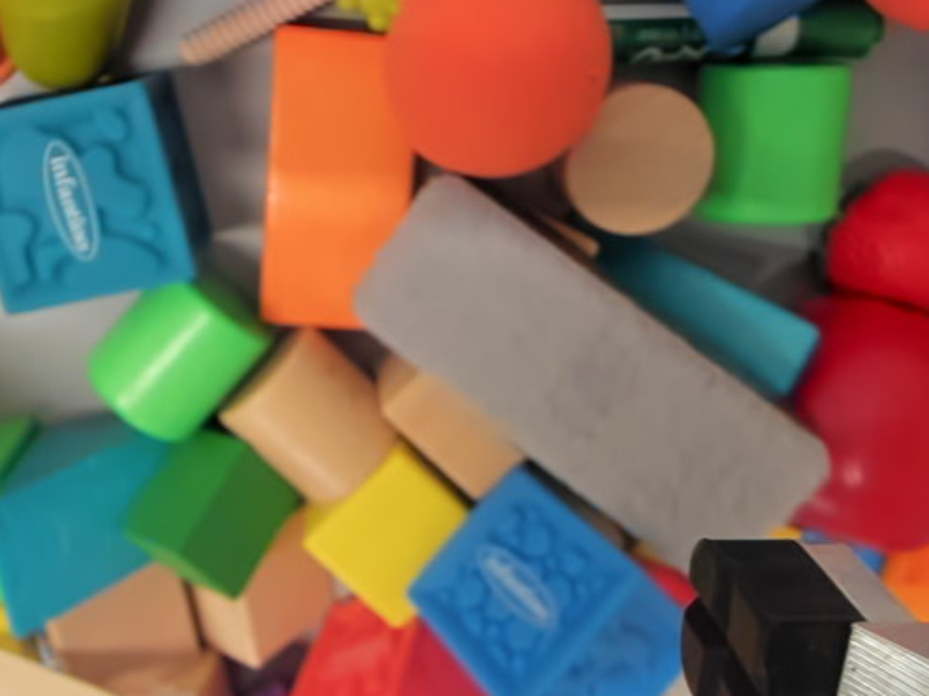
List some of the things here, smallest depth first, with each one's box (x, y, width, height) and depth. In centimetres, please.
1. gray rectangular block: [355, 177, 472, 391], 25.7 cm
2. green cylinder block: [698, 64, 154, 162], 27.2 cm
3. green cylinder block: [88, 282, 185, 160], 28.3 cm
4. orange rectangular block: [261, 26, 153, 303], 28.8 cm
5. orange rectangular block: [378, 356, 147, 144], 29.2 cm
6. yellow cube: [305, 444, 161, 182], 30.1 cm
7. orange rectangular block: [47, 564, 152, 121], 32.5 cm
8. orange rectangular block: [194, 512, 141, 156], 33.6 cm

